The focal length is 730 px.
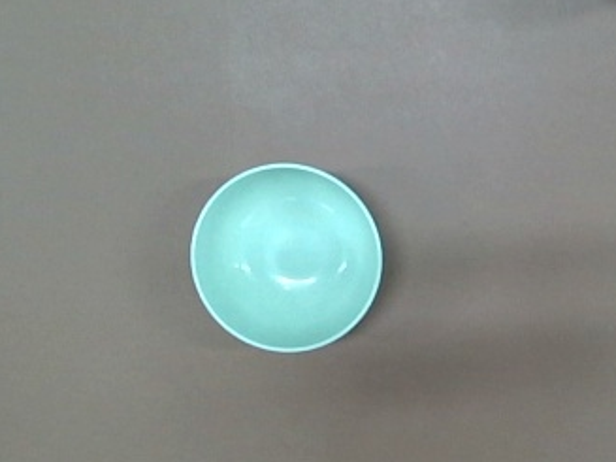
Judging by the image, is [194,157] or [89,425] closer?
[194,157]

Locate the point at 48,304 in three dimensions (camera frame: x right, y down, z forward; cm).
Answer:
(-20.2, 5.8, 60.5)

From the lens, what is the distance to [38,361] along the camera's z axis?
0.613m

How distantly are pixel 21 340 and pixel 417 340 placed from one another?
0.314 m

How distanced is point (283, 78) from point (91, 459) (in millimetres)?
344

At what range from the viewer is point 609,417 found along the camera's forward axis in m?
0.550

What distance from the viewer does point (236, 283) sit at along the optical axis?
0.553 metres

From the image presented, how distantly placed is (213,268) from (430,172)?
0.573 feet

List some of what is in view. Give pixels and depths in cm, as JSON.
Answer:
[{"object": "pale mint-green bowl", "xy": [287, 257], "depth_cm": 56.1}]

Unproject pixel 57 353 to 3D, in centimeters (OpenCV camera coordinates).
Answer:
(-19.6, 9.7, 61.0)

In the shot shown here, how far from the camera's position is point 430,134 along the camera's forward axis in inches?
21.32

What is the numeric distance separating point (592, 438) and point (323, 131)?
12.64 inches

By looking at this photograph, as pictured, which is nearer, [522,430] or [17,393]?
[522,430]

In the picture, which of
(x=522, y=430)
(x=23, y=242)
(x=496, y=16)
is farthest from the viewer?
(x=23, y=242)

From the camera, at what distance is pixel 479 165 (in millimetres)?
539

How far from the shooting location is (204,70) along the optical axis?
560 millimetres

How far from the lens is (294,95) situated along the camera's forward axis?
0.553 m

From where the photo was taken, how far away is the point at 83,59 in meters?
0.572
